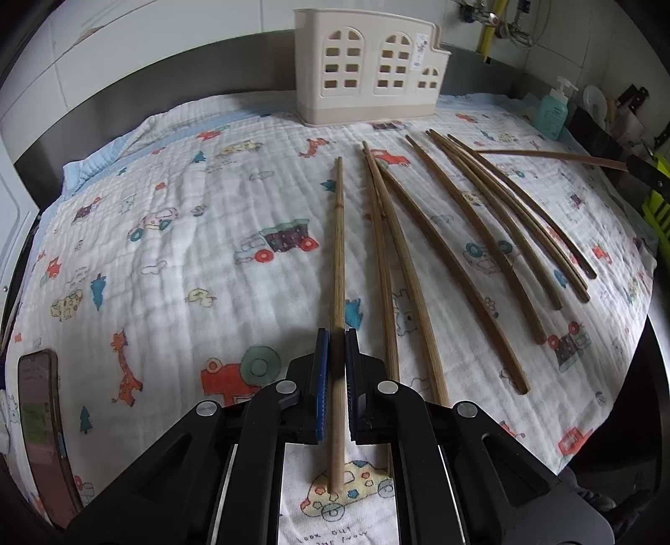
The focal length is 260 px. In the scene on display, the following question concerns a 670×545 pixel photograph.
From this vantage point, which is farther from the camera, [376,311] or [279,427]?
[376,311]

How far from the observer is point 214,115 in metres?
0.27

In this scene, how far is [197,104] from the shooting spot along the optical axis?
254mm

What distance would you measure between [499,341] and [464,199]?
119 millimetres

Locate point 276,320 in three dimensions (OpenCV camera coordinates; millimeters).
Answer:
(-33, 26, 134)

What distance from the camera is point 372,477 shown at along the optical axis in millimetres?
91

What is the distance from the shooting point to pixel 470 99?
40.3 cm

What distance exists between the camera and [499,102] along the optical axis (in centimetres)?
42.7

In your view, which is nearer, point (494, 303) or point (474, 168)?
point (494, 303)

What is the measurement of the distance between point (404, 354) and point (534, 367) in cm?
9.0

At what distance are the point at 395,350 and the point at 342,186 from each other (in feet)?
0.43

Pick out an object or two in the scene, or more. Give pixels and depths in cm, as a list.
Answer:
- held chopstick (337, 260): 15.4 cm
- cloth (167, 251): 15.5 cm
- holder (369, 67): 21.3 cm

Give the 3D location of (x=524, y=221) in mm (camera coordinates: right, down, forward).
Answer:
(170, -45, 188)

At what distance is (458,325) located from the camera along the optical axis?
0.448 feet

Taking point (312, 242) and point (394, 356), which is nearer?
point (394, 356)

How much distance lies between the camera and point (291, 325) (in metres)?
0.13

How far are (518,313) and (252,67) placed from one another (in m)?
0.41

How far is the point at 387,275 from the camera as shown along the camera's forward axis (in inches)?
5.96
